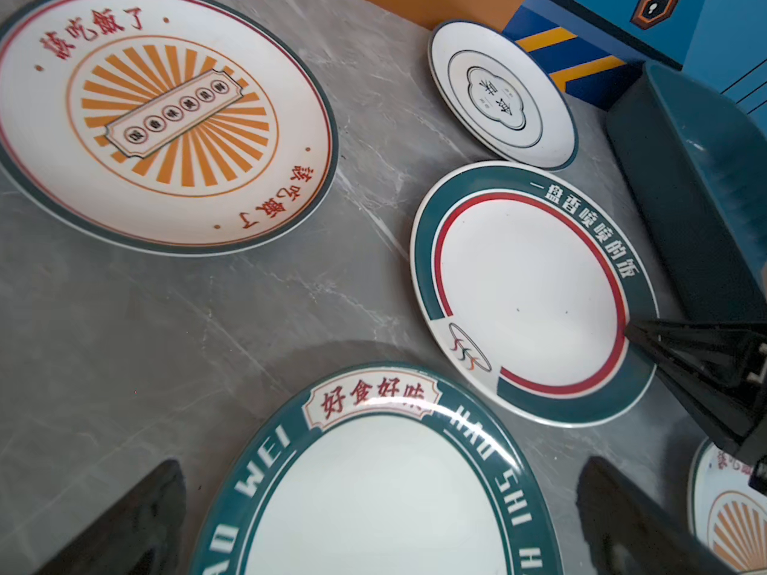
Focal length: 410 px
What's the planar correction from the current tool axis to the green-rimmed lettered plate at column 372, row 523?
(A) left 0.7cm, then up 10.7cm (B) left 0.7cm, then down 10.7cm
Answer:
(B)
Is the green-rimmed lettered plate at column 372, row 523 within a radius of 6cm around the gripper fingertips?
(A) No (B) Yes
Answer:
(A)
